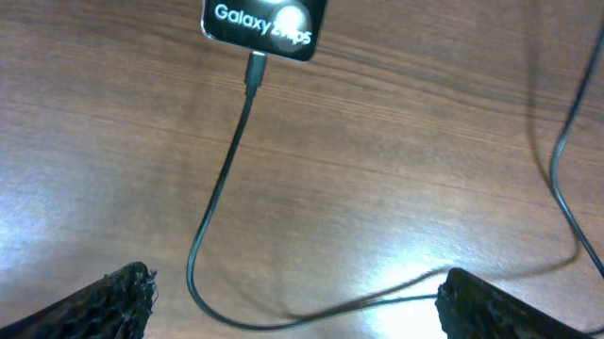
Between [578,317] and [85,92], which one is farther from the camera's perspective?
[578,317]

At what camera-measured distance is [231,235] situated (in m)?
0.255

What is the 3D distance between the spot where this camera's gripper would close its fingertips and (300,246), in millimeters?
167

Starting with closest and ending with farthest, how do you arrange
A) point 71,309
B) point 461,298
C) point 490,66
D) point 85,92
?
point 71,309
point 461,298
point 85,92
point 490,66

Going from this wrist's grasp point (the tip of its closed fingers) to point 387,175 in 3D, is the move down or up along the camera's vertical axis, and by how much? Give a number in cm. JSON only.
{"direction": "up", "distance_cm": 2.9}

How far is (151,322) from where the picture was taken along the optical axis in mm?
254

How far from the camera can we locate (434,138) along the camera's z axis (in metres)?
0.262

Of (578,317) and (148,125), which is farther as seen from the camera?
(578,317)

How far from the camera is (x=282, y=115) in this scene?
253 millimetres

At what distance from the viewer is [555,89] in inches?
10.53

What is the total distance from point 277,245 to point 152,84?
0.167 m

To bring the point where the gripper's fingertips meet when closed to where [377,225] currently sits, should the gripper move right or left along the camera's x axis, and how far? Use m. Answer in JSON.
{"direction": "right", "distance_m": 0.067}

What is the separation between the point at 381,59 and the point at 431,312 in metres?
0.225

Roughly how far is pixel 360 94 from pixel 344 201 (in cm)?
9.1

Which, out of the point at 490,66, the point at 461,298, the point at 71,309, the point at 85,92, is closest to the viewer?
the point at 71,309

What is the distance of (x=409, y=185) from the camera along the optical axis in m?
0.263

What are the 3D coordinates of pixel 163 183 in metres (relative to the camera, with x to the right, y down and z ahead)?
(-0.110, 0.012, 0.249)

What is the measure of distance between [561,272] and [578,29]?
21.7 centimetres

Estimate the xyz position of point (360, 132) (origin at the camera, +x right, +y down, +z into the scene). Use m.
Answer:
(0.051, -0.031, 0.258)

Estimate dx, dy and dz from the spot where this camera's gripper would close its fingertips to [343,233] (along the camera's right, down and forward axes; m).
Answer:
(0.037, 0.020, 0.166)

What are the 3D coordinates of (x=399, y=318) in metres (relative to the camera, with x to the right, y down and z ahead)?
(0.088, 0.132, 0.268)

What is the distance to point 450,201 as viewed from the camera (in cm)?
26.6

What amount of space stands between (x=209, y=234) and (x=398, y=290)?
0.170 m

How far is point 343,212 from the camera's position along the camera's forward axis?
0.260m

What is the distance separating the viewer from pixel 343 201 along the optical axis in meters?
0.259

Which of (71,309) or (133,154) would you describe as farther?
(133,154)

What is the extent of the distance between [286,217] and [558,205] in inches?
9.62
